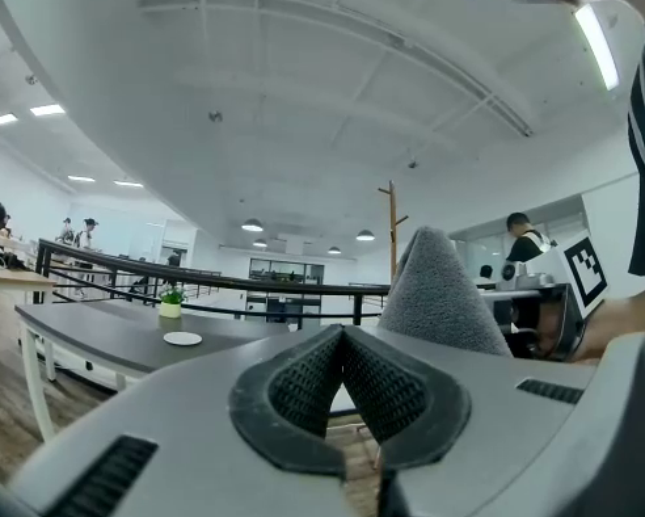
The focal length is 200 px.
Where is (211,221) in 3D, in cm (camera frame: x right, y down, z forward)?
(-327.7, -102.1, 544.1)

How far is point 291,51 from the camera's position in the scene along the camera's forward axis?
169.1 centimetres

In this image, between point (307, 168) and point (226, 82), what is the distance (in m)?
2.60

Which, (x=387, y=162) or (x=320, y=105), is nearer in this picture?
(x=320, y=105)

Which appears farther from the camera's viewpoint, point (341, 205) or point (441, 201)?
point (341, 205)

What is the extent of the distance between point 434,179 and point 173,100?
215.04 inches

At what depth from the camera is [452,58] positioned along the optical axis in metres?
1.24

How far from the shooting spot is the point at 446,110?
2232 millimetres

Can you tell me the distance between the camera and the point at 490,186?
2869 mm

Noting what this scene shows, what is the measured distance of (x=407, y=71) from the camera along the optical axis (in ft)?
5.77

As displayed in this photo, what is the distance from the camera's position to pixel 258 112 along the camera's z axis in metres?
2.74

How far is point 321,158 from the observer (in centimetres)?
397.5

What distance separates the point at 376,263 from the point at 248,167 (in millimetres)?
5185

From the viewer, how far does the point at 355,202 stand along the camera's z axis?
230.55 inches

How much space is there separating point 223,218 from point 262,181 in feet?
7.21

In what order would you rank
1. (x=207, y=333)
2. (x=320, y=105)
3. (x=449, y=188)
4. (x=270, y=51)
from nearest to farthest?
(x=207, y=333), (x=270, y=51), (x=320, y=105), (x=449, y=188)

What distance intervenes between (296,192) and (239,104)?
3.09m

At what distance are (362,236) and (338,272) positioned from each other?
3.01 metres

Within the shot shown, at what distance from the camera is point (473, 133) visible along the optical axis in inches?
98.26

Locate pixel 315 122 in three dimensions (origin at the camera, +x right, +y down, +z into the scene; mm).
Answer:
(-164, -2333, 2954)

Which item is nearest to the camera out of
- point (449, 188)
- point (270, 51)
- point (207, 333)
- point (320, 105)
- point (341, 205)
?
point (207, 333)

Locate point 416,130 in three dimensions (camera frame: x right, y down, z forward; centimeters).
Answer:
(163.3, -222.0, 280.1)
